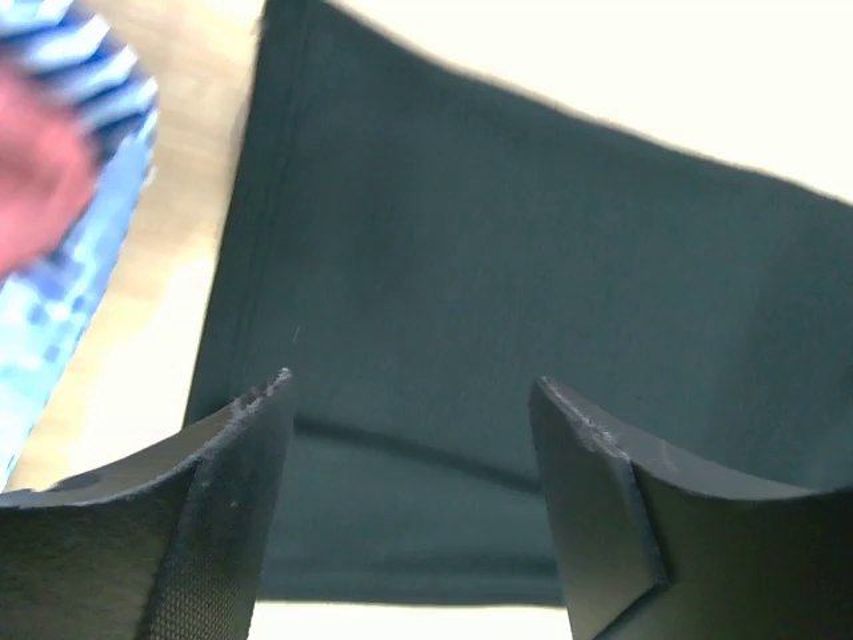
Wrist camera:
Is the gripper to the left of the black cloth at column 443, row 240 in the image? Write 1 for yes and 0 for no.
1
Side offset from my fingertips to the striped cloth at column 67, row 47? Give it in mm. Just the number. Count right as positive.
-91
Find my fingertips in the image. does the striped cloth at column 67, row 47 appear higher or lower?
higher
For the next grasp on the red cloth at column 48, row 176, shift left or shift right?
left
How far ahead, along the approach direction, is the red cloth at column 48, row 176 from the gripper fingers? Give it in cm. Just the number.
3.3
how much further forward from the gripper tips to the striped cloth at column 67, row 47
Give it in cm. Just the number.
6.1
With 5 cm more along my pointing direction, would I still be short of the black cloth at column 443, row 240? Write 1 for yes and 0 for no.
1
